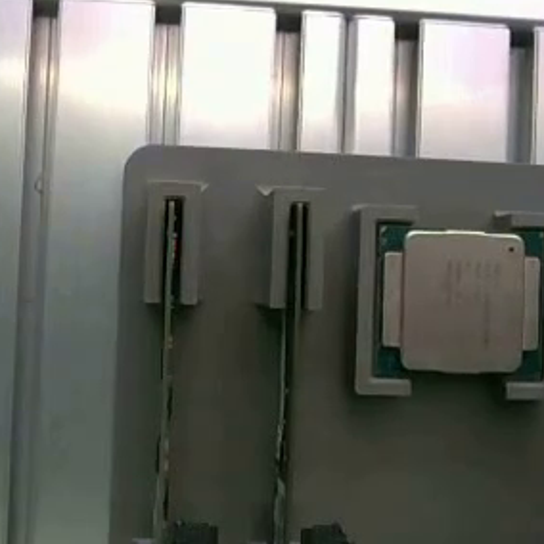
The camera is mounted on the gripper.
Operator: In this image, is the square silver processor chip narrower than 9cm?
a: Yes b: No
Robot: a
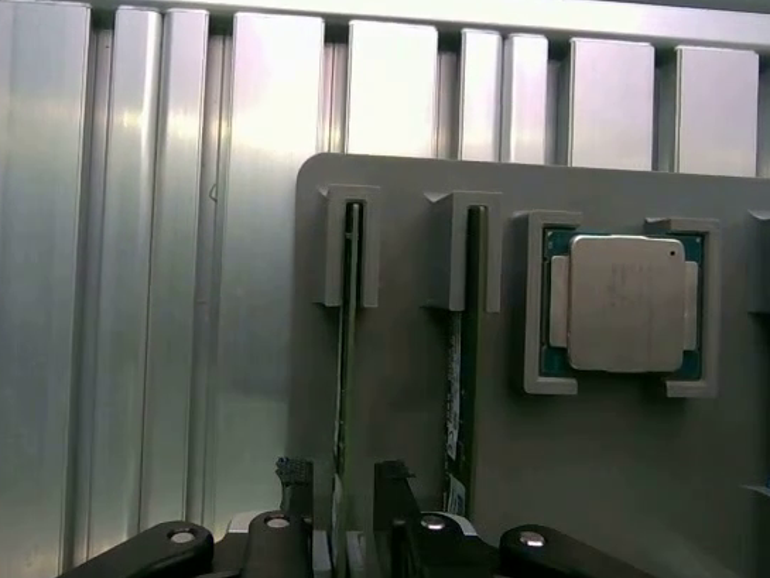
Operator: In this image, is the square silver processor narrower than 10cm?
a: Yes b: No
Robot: a
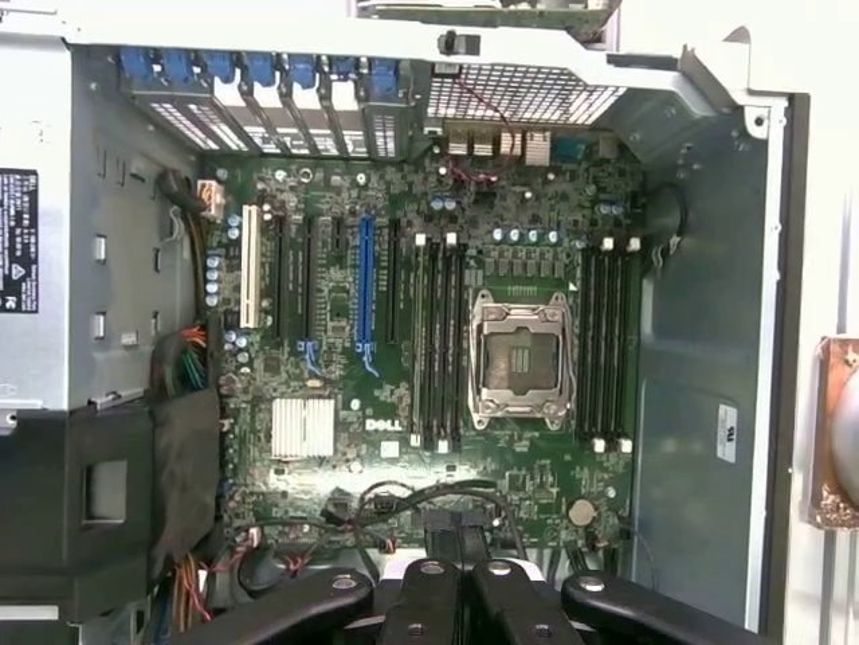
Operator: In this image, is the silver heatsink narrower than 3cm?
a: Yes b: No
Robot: b
